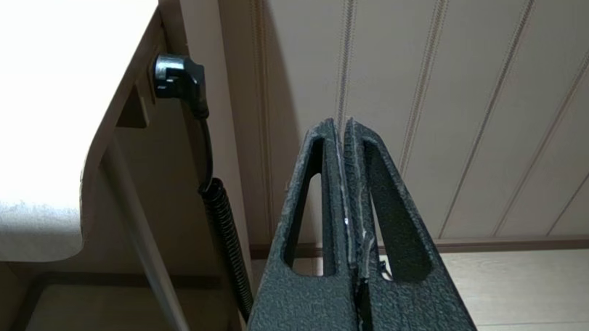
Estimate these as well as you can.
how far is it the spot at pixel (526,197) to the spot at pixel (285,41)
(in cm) 64.9 cm
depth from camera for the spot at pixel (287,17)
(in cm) 64.2 cm
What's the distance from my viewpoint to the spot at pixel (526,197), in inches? 39.3 in
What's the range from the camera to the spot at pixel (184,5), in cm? 39.1 cm
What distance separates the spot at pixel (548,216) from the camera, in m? 1.060 m
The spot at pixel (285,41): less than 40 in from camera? yes
